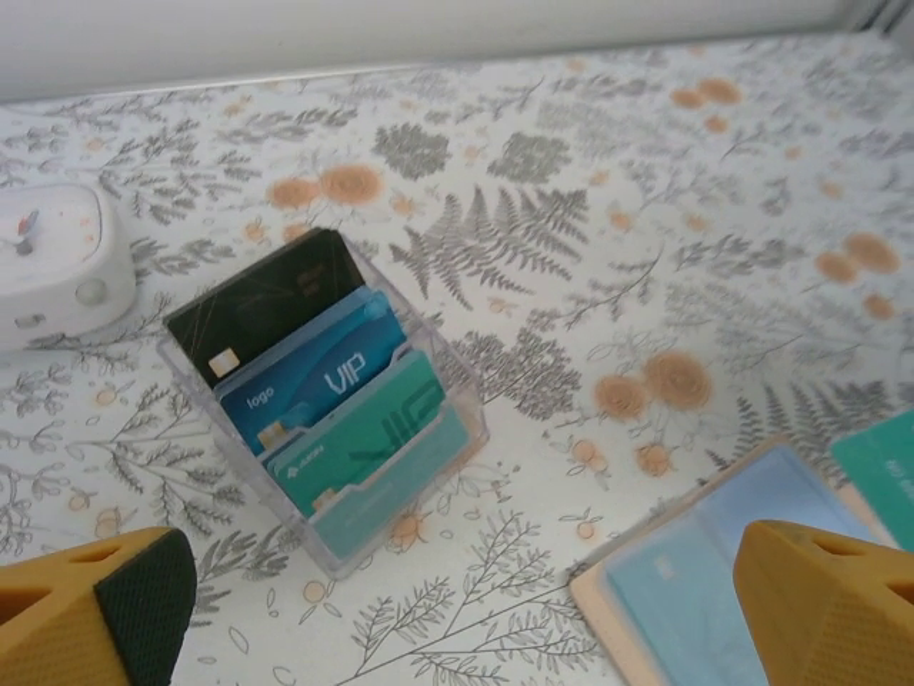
<question>After mirroring the image top-to-bottom, on which side of the gripper, left or right, would the white clock sit?</question>
<answer>Left.</answer>
<question>Suppose this photo were printed on window glass so it reads correctly from indoors. Seen from outdoors, is the teal credit card at 382,418 to the left or right of the white clock?</question>
<answer>Left.</answer>
<question>A caption banner slides in from one edge of the photo. From which edge, bottom or top, must it come to cover the teal credit card at 382,418 before the white clock?</question>
<answer>Bottom.</answer>
